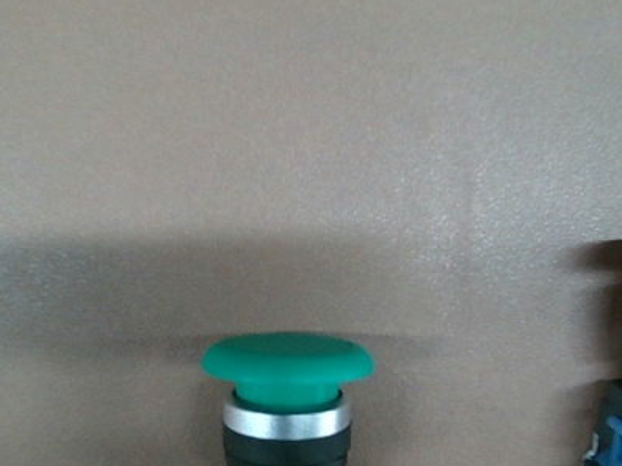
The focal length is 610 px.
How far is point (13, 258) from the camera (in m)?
0.154
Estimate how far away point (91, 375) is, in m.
0.158
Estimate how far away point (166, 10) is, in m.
0.148
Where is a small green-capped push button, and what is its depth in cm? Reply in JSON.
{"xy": [285, 374], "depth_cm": 12.5}
